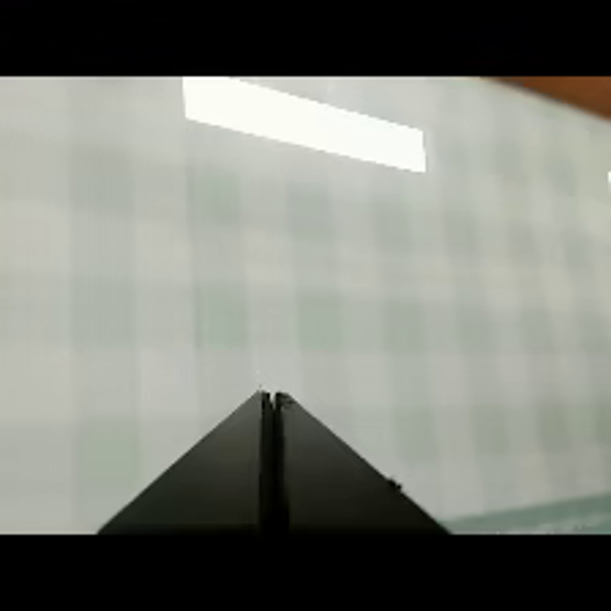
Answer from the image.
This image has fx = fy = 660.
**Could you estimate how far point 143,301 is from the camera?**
15.9 inches

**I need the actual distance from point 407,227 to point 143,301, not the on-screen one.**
9.1 inches

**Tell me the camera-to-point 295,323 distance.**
17.9 inches

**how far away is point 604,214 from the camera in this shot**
26.2 inches

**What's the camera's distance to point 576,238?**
25.0 inches

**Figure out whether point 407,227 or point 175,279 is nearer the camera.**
point 175,279

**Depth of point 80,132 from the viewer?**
15.8 inches

